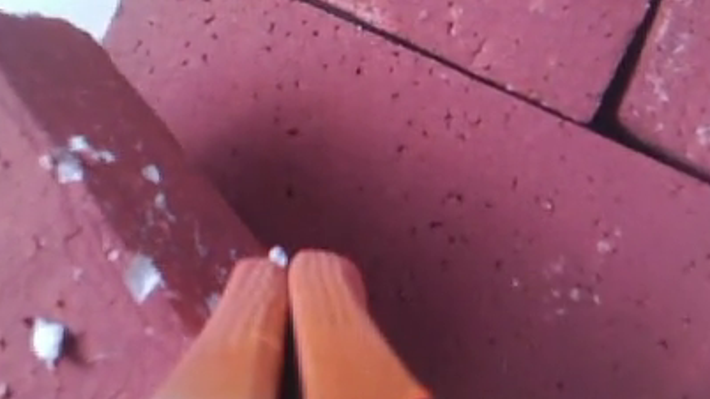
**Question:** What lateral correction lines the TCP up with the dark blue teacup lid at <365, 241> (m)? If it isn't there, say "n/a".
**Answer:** n/a

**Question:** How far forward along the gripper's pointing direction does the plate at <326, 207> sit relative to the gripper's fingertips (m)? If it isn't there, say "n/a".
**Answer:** n/a

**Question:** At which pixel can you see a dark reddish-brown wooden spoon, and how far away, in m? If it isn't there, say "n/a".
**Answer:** n/a

**Question:** How far to the side of the end effector does the flat brick at <527, 288> lie (m)? If it isn't there, say "n/a".
**Answer:** 0.053 meters right

